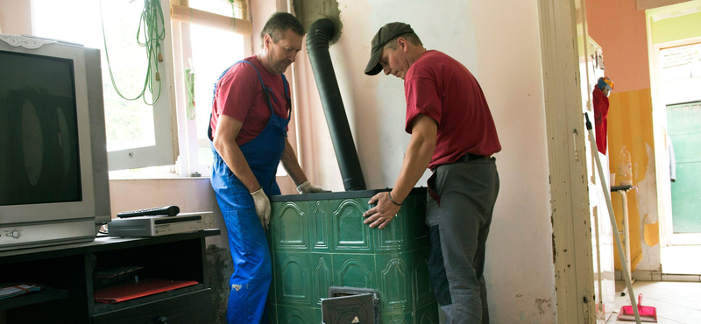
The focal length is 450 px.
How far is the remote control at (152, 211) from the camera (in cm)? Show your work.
Opposite edges: (117, 213), (180, 211)
Physical size parallel to the image plane ~ 20.7 cm
Size in pixels = sqrt((180 - 117)**2 + (213 - 211)**2) = 63 px
Depth = focal length * physical size / size in pixels = 450 * 20.7 / 63 = 147.9 cm
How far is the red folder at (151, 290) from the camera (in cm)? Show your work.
Opposite edges: (95, 301), (194, 280)
Physical size parallel to the image plane ~ 32.6 cm
Size in pixels = sqrt((194 - 95)**2 + (301 - 280)**2) = 101 px
Depth = focal length * physical size / size in pixels = 450 * 32.6 / 101 = 145.2 cm
